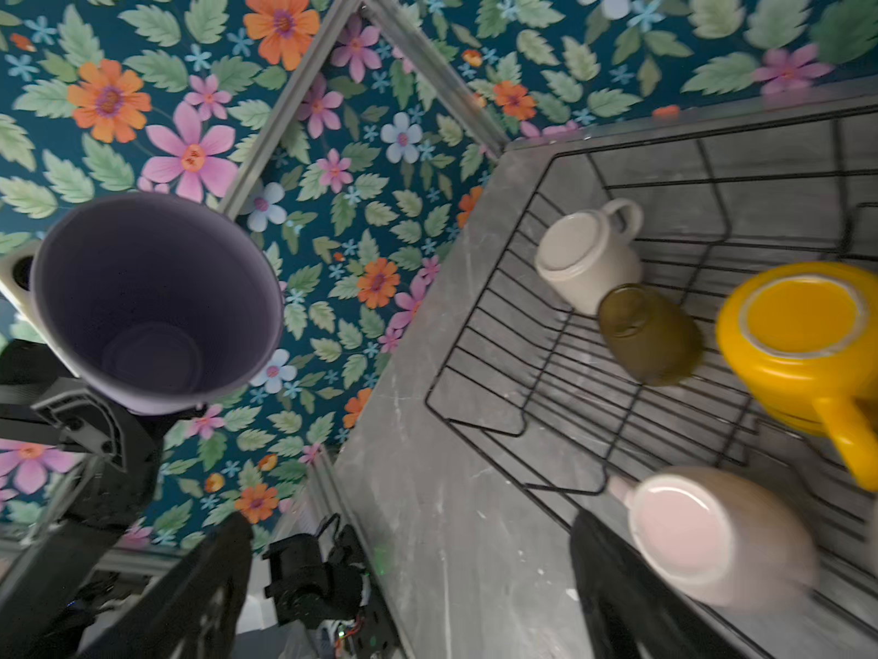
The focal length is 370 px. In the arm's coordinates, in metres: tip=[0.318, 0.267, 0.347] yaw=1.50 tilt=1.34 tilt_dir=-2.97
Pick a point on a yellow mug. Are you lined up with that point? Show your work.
Yellow mug: pixel (815, 321)
Where the gripper would land if lowered straight down: (743, 644)
Error right in the picture ≈ 0.128 m
Error up in the picture ≈ 0.116 m
Picture right, in the arm's axes = (cos(yaw), sin(yaw)) = (cos(1.50), sin(1.50)) = (0.071, 0.997)
Picture up, in the arm's axes = (-sin(yaw), cos(yaw)) = (-0.997, 0.071)
Move = error right × picture right + error up × picture up = 0.128 × (0.071, 0.997) + 0.116 × (-0.997, 0.071) = (-0.107, 0.136) m
Target = tip + move = (0.318, 0.267) + (-0.107, 0.136) = (0.211, 0.403) m
Distance to move = √((-0.107)² + 0.136²) = 0.173 m
Lined up (within 0.02 m)? 0.173 ≥ 0.02, so no
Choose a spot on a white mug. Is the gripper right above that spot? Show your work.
White mug: pixel (587, 262)
Where the gripper would land if lowered straight down: (743, 644)
Error right in the picture ≈ 0.040 m (measured parallel to the ground, though from here the point appears left of the landing spot)
Error up in the picture ≈ 0.264 m
Picture right, in the arm's axes = (cos(yaw), sin(yaw)) = (cos(1.50), sin(1.50)) = (0.071, 0.997)
Picture up, in the arm's axes = (-sin(yaw), cos(yaw)) = (-0.997, 0.071)
Move = error right × picture right + error up × picture up = 0.040 × (0.071, 0.997) + 0.264 × (-0.997, 0.071) = (-0.260, 0.059) m
Target = tip + move = (0.318, 0.267) + (-0.260, 0.059) = (0.058, 0.326) m
Distance to move = √((-0.260)² + 0.059²) = 0.267 m
Lined up (within 0.02 m)? 0.267 ≥ 0.02, so no
